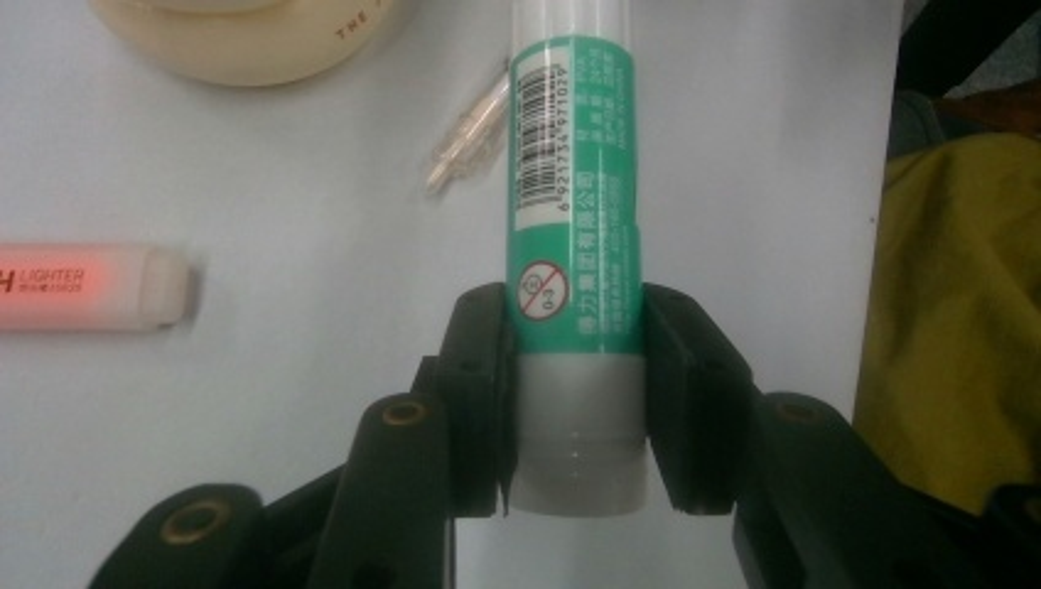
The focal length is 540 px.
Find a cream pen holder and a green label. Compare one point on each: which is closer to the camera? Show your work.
Cream pen holder: at (227, 42), depth ≈ 15.6 cm
Green label: at (573, 278), depth ≈ 7.6 cm
Compare the depths: 7.6 < 15.6
Closer: green label
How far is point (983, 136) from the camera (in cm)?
29.1
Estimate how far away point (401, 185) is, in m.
0.179
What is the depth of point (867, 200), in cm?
19.5
